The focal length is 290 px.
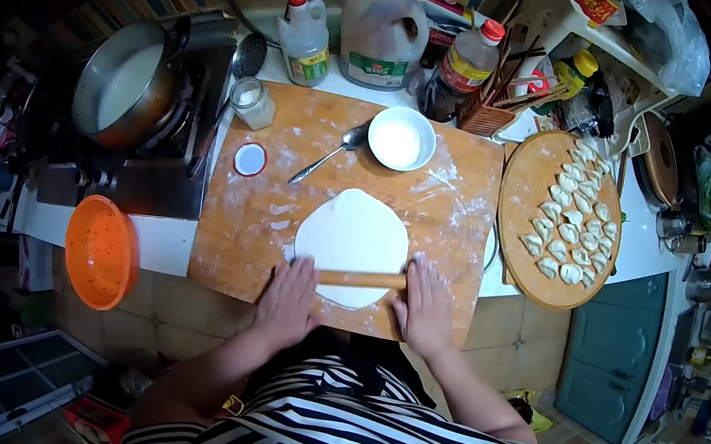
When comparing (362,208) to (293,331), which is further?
(362,208)

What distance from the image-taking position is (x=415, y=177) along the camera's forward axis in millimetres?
526

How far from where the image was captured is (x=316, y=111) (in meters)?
0.53

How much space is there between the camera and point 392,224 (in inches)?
20.12

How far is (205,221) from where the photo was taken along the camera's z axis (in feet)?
1.65

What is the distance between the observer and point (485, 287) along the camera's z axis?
535 mm

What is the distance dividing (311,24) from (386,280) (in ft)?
1.49

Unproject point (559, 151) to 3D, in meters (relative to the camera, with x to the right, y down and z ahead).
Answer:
(0.475, -0.157, 0.530)

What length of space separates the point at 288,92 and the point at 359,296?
0.42 meters

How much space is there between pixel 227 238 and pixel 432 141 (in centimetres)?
41.4

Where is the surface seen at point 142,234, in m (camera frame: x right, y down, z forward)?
(-0.472, 0.035, 0.511)

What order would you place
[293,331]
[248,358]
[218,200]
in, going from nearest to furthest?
1. [248,358]
2. [293,331]
3. [218,200]

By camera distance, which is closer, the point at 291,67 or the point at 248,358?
the point at 248,358

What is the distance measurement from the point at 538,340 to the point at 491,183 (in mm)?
1355

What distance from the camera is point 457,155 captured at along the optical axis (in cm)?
53.5

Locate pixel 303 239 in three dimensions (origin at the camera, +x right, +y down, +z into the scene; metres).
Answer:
(-0.092, 0.032, 0.503)

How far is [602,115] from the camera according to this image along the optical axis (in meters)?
0.42

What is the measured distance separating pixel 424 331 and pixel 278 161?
0.40 metres

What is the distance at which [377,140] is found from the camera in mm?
472

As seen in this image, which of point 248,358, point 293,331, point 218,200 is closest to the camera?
point 248,358

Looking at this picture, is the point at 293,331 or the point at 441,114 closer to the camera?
the point at 293,331

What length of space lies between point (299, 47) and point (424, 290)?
1.519 feet

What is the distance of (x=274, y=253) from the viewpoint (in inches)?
19.90
